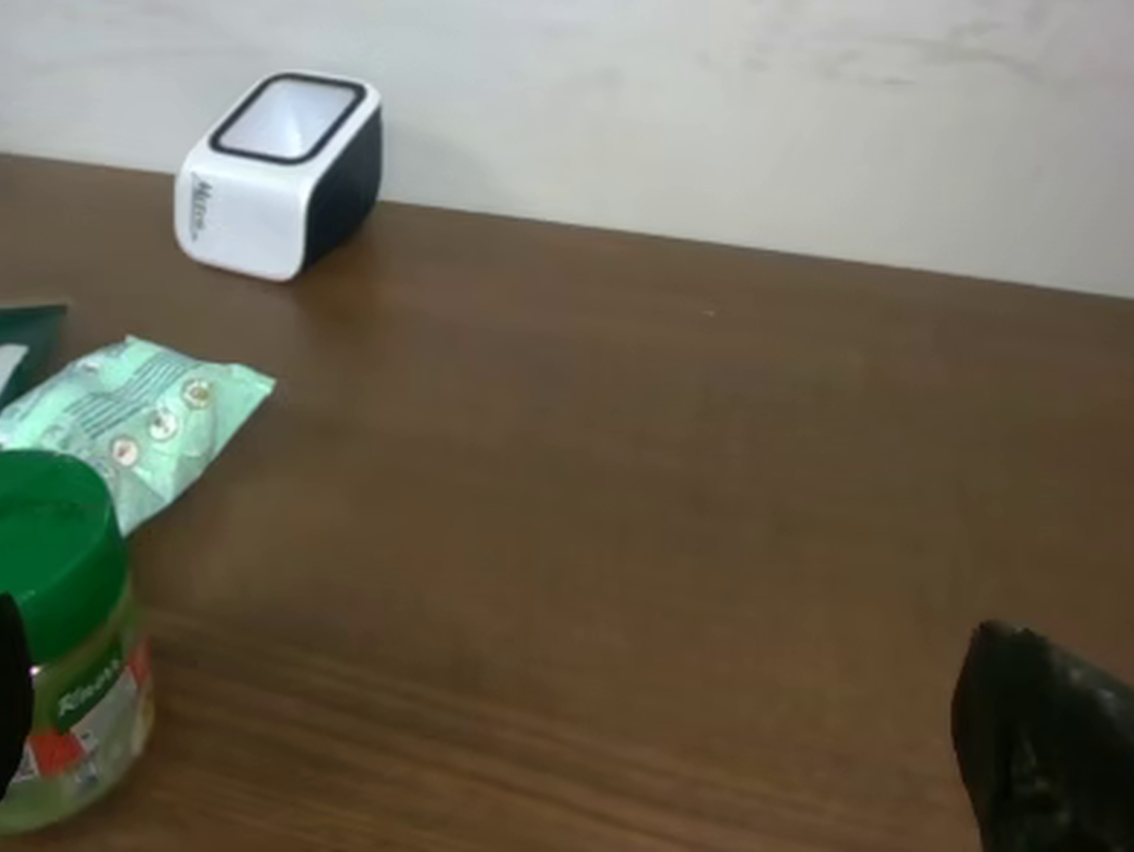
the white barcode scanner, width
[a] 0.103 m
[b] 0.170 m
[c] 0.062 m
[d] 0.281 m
[a]
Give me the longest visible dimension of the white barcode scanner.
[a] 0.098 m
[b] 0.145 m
[b]
